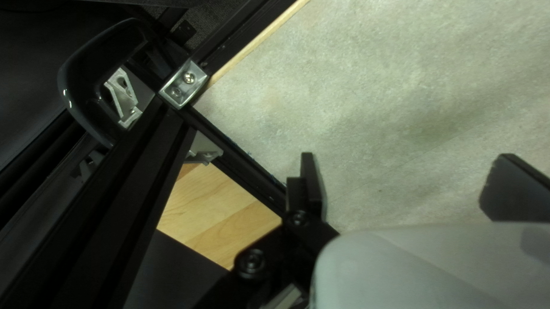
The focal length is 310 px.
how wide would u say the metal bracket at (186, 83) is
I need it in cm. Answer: 2 centimeters
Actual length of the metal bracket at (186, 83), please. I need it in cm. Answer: 3 centimeters
